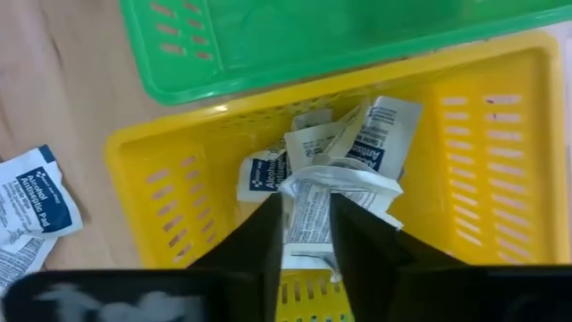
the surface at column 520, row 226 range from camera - 12.1 cm
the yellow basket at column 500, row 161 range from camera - 12.1 cm
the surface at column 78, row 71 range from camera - 15.9 cm
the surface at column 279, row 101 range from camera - 10.2 cm
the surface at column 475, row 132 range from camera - 13.0 cm
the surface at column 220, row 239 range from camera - 16.2 cm
